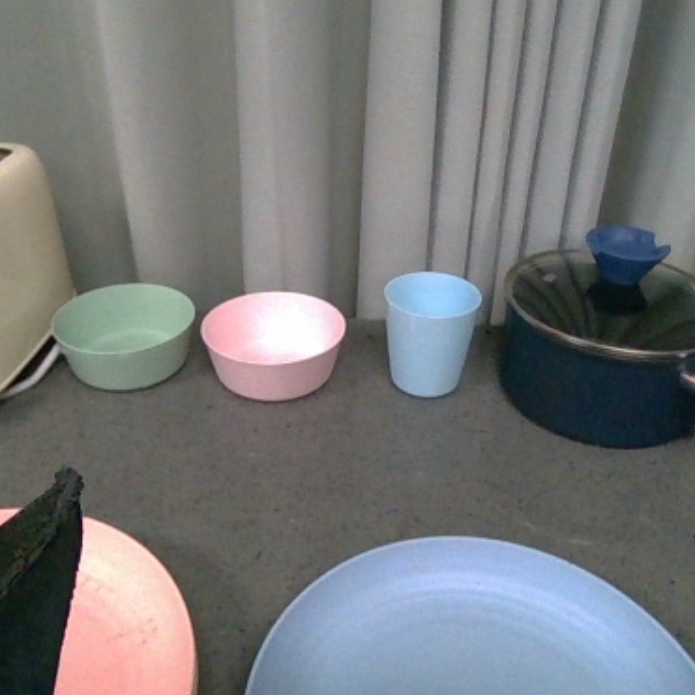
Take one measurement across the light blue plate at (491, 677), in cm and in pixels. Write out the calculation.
Real size ~ 21.1 cm
Edge pixels: (257, 657), (690, 657)
Size in pixels = 690 - 257 = 433 px
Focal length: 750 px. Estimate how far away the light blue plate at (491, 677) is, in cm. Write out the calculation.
Distance from the camera = focal length * real size / size in pixels = 750 * 21.1 / 433 = 36.5 cm
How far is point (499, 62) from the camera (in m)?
0.578
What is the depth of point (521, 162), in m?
0.622
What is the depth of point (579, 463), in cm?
53.4
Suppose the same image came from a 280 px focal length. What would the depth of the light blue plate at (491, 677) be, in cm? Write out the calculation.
Distance from the camera = focal length * real size / size in pixels = 280 * 21.1 / 433 = 13.6 cm
